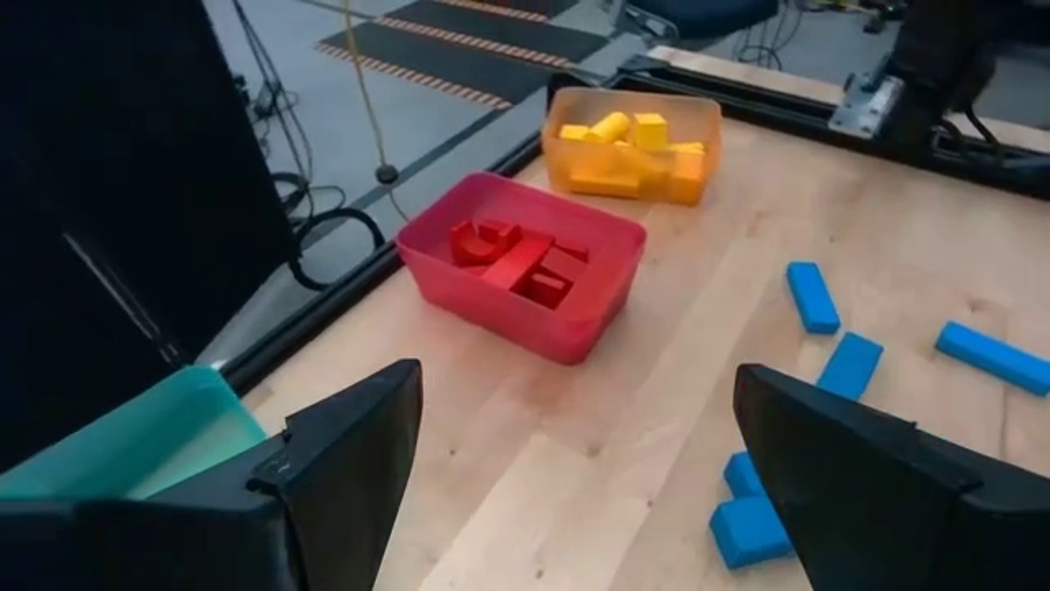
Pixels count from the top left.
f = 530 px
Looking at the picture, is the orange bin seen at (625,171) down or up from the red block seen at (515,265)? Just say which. up
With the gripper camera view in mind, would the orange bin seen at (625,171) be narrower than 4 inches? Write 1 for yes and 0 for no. 0
